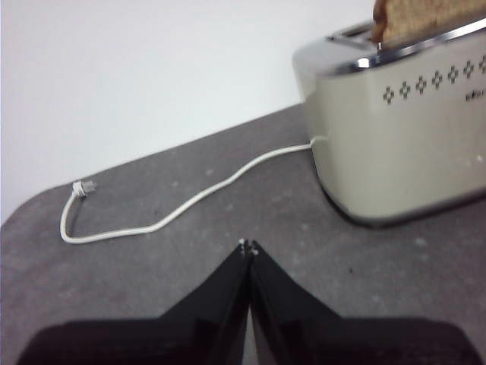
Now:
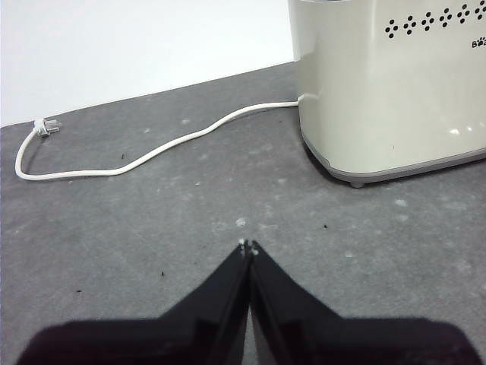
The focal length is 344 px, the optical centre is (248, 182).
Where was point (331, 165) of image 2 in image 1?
[350, 210]
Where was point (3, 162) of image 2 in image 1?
[48, 226]
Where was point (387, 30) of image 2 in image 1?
[385, 96]
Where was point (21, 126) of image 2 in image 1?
[60, 189]
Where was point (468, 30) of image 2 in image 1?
[459, 87]
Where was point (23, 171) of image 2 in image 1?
[67, 234]
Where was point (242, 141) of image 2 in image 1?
[264, 188]
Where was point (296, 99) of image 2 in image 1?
[309, 142]
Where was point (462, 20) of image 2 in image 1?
[452, 80]
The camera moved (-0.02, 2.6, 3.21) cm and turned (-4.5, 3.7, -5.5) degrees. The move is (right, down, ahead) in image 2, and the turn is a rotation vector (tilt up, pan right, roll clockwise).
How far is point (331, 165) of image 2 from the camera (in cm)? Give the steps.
Match in image 1: (350, 210)
Lens distortion: small
With the camera's turn undone = (350, 210) rotated by (4.5, -3.7, 5.5) degrees = (324, 191)
Parallax in y = 191 - 165 = 26 px
Pixels from centre = 191 - 182 = 9 px
Depth = (focal length · move down - pixels from centre · move ahead) / parallax = (344 · 2.6 - 9 · 3.21) / 26 = (894.4 - 28.89) / 26 = 865.51 / 26 = 33.3 cm
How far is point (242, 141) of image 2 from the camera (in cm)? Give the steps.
Match in image 1: (264, 188)
Lens distortion: small
With the camera's turn undone = (264, 188) rotated by (4.5, -3.7, 5.5) degrees = (242, 161)
Parallax in y = 161 - 141 = 20 px
Pixels from centre = 161 - 182 = -21 px
Depth = (focal length · move down - pixels from centre · move ahead) / parallax = (344 · 2.6 - (-21) · 3.21) / 20 = (894.4 - (-67.41)) / 20 = 961.81 / 20 = 48.1 cm
